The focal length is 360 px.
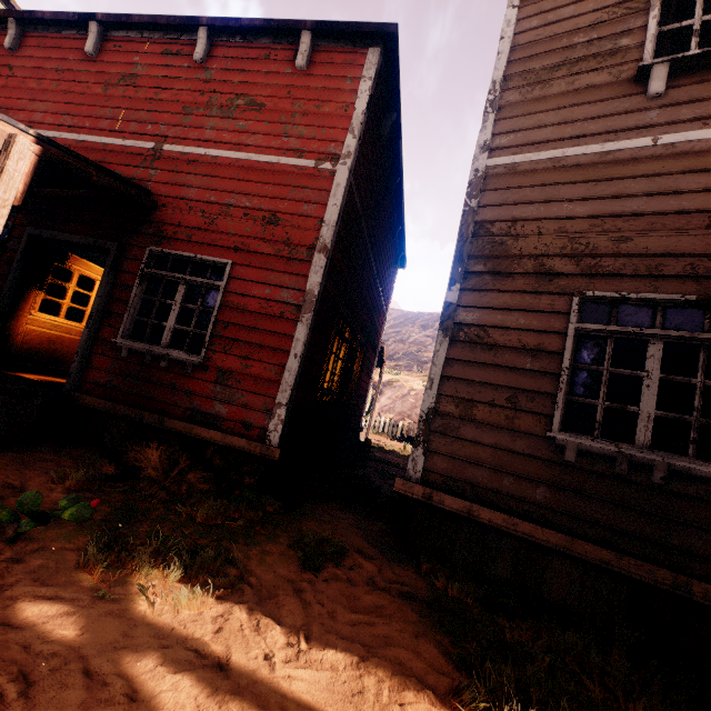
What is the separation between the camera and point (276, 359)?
4.77m

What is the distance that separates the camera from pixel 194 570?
8.34ft

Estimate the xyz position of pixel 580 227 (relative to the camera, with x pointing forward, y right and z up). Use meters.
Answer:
(3.79, 2.40, 1.37)

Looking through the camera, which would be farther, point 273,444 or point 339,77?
point 339,77

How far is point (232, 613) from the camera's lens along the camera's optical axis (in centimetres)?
223

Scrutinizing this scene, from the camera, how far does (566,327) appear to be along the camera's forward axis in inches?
143

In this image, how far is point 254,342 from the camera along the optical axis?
4.85m

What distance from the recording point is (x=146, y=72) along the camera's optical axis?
5.95m

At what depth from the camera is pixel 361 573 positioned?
3207mm

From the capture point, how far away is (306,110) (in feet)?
17.5

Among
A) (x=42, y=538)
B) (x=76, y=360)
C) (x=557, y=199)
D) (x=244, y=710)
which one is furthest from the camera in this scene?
(x=76, y=360)

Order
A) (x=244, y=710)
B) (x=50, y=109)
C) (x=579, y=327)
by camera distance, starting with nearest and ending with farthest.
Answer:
(x=244, y=710) < (x=579, y=327) < (x=50, y=109)

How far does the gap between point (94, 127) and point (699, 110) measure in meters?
8.22

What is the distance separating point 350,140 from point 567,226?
3.17 m

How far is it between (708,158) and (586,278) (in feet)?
4.89

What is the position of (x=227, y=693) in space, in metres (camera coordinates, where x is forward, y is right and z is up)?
(1.70, -0.61, -1.61)

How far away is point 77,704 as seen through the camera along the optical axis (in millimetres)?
1479

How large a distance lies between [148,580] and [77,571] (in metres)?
0.48

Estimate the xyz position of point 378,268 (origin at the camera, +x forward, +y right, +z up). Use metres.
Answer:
(9.08, 0.58, 2.23)

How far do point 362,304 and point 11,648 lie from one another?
7215 millimetres

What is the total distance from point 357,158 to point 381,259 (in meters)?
4.03

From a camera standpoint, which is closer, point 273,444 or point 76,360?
point 273,444
